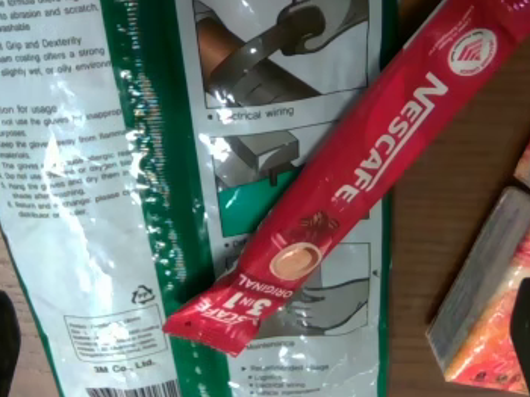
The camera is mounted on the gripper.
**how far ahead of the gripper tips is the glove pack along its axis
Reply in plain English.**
63 millimeters.

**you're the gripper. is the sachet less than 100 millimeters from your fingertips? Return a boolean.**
True

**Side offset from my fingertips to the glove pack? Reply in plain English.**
Just about 52 millimeters left.

